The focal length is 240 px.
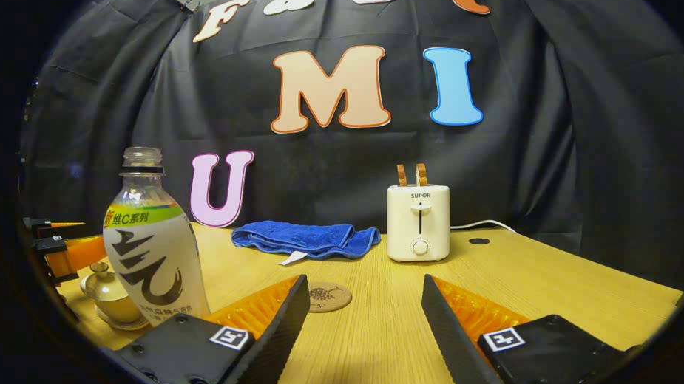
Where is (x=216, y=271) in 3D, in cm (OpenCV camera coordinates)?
(-25.3, 18.0, 40.2)

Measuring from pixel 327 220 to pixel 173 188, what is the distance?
643 mm

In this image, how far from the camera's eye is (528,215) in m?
0.58

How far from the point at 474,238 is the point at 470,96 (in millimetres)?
474

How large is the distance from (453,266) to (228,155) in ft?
2.53

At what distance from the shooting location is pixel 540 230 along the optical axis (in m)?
0.56

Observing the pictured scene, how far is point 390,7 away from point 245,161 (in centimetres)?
80.3

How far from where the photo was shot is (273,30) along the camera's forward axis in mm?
691

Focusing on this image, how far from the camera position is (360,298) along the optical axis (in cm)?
32.2

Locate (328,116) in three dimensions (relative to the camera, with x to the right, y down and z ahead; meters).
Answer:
(-0.045, -0.262, 0.693)

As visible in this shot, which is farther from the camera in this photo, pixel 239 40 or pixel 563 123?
pixel 239 40

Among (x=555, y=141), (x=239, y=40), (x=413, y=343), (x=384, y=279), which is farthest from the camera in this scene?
(x=239, y=40)

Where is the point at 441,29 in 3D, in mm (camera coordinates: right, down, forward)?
(312, -617, 561)

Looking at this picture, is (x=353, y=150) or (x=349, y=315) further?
(x=353, y=150)

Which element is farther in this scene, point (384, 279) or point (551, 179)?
point (551, 179)

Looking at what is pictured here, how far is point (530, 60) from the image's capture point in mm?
487

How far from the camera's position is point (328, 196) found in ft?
2.40

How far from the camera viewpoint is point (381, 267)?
44.1 cm

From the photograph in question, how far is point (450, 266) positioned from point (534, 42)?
0.90 metres

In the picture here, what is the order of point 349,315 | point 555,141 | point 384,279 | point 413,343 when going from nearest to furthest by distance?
point 413,343 → point 349,315 → point 384,279 → point 555,141

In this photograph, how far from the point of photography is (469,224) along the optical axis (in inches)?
25.01

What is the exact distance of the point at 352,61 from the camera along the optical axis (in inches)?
25.60

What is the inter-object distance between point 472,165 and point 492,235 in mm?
240
